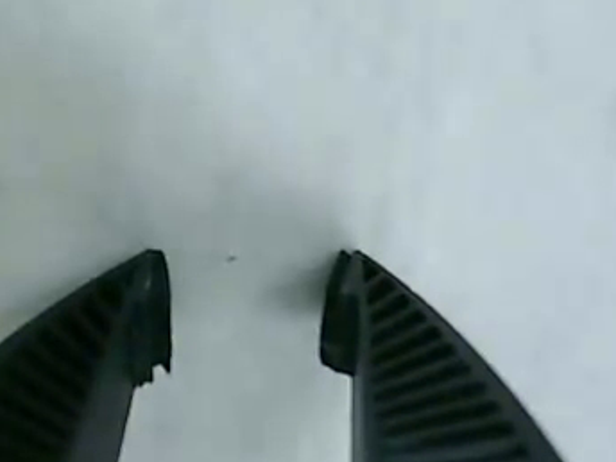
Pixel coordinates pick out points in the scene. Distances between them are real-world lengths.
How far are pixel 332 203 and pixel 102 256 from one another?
0.036m

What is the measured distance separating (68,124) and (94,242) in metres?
0.018

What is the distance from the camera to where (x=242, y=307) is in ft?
0.415

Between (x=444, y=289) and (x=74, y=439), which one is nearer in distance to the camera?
(x=74, y=439)

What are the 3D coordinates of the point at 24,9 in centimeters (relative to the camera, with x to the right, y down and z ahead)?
(-3.9, -3.0, 10.6)

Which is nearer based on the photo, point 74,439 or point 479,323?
point 74,439

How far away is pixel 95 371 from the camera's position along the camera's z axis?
0.099m

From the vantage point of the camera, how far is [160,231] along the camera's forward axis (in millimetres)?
120

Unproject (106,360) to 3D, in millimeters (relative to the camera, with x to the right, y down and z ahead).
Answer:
(-26, 17, 101)

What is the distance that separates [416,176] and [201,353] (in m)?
0.043

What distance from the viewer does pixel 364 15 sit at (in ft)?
0.381

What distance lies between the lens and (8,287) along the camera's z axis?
0.386ft

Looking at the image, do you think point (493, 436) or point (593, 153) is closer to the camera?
point (493, 436)

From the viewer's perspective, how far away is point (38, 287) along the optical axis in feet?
0.389

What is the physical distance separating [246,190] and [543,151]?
0.046m

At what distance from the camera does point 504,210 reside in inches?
5.13

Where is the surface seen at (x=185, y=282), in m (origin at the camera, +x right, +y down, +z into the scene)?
(-0.019, 0.008, 0.123)

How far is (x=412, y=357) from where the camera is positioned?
102 millimetres

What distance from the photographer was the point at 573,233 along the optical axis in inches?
5.28

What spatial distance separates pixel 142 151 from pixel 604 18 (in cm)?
7.1
